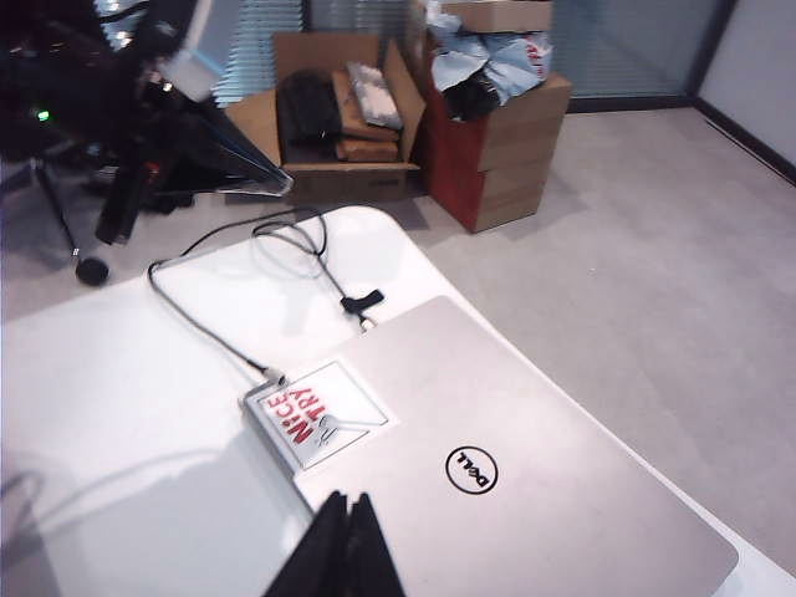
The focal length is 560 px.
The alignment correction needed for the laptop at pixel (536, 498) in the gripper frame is 4 inches to the right and 10 inches down.
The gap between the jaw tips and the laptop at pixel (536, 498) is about 14 inches.
